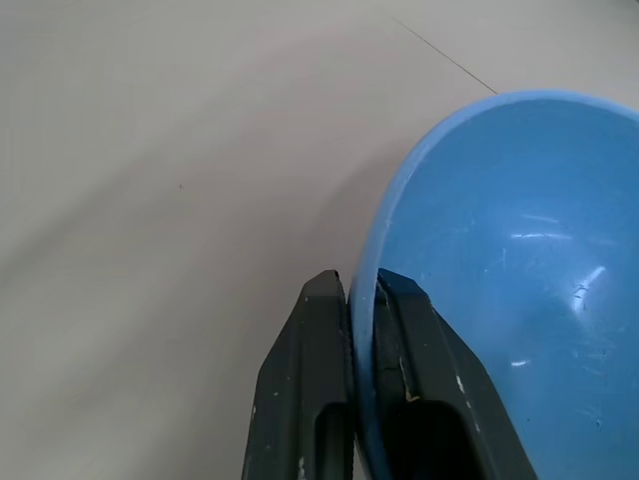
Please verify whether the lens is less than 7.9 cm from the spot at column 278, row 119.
no
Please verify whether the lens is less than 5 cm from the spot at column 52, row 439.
no
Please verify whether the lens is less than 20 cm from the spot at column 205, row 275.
yes
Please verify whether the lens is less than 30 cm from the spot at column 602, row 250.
yes
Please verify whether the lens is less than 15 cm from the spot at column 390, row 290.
yes
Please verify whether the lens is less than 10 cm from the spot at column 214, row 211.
no
